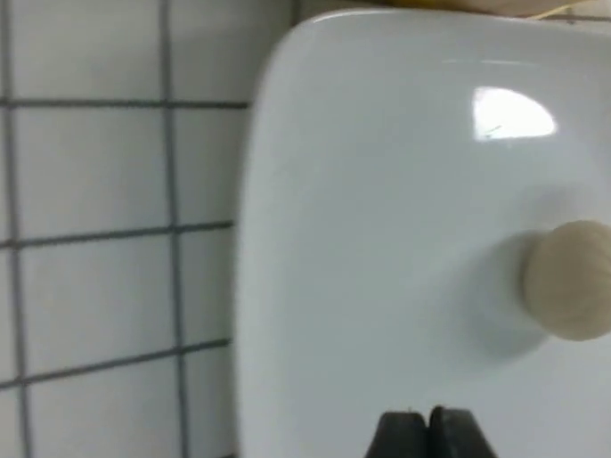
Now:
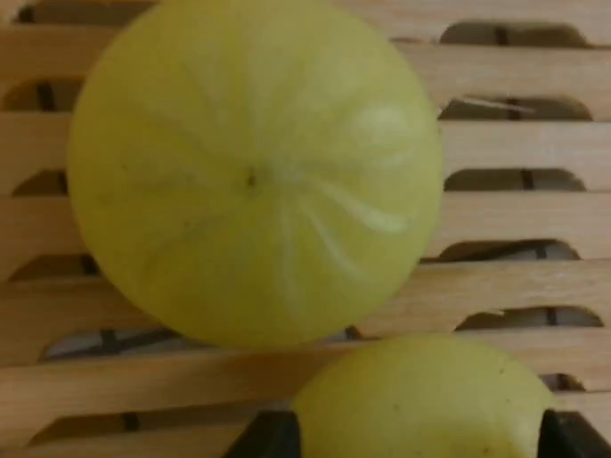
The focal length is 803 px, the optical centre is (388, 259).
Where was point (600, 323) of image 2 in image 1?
out of view
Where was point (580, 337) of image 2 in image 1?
out of view
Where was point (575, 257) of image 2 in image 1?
out of view
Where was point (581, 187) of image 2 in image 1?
out of view
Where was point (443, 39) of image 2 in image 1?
out of view
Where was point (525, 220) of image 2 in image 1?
out of view
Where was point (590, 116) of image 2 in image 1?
out of view
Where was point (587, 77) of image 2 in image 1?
out of view
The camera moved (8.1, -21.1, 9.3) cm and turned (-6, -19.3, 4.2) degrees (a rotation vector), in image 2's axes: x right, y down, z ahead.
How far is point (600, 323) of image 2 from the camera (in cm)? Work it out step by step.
Match in image 1: out of view, so can't triangulate
Depth ≈ 16.3 cm
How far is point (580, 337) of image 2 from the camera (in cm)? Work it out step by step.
Match in image 1: out of view, so can't triangulate
Depth ≈ 16.0 cm
